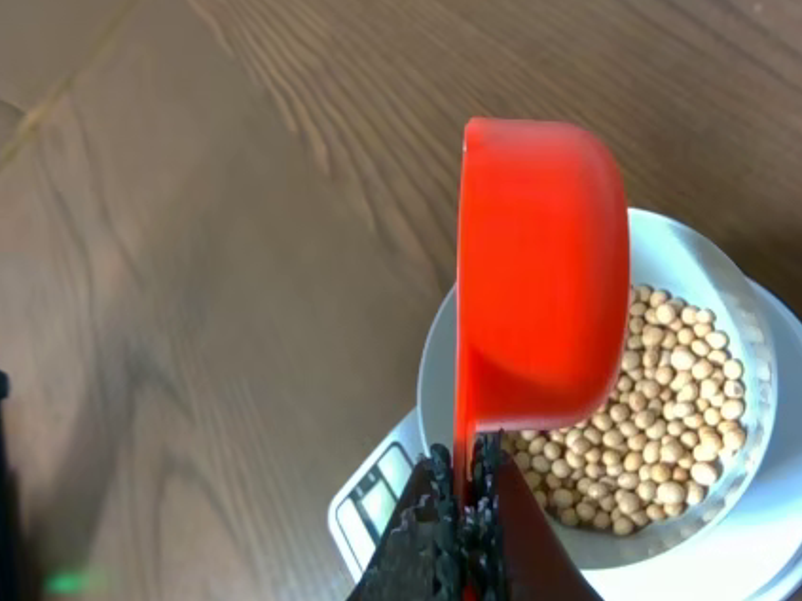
Operator: Edge to edge, how wide is the scoop? [centimetres] Answer in a sentence.
Robot: I'd say 2.6 centimetres.
Operator: If you measured the scoop with a tape, what would you get along its longest side? [centimetres] Answer in a sentence.
Robot: I'd put the scoop at 5.2 centimetres.
Operator: How distant is the bowl seen at column 677, row 262 from the scoop seen at column 543, row 243? [centimetres] Tell me briefly.
Robot: Around 13.1 centimetres, point to point.
